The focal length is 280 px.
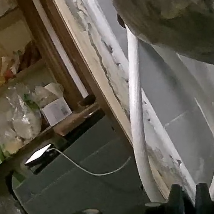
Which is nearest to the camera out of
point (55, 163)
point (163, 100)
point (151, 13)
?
point (151, 13)

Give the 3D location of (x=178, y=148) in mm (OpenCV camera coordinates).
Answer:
(144, 84, 558)

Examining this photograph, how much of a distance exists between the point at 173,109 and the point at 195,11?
367 mm

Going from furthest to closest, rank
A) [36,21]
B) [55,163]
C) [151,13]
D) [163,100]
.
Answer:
[36,21] → [55,163] → [163,100] → [151,13]

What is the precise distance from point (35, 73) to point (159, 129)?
1220 mm

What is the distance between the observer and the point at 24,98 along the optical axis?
1.61m

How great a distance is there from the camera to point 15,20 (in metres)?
1.58

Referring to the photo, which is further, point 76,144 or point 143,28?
point 76,144

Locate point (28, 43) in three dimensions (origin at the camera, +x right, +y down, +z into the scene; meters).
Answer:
(-0.475, -0.362, 1.600)

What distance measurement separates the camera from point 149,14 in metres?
0.22

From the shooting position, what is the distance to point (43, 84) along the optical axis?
5.357 ft

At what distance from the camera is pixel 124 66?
53.9 cm

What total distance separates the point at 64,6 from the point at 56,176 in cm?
53.3

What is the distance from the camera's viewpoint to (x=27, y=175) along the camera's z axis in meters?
0.89

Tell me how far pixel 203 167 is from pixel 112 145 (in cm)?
38.3

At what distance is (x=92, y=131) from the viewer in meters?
0.91

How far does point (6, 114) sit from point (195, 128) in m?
1.28

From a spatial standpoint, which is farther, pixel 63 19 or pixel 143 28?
pixel 63 19

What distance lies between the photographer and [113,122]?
639 mm

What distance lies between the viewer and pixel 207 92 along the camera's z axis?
504 mm

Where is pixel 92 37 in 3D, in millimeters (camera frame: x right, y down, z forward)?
(-31, -132, 536)

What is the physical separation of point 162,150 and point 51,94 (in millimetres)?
1171

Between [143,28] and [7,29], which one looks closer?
[143,28]
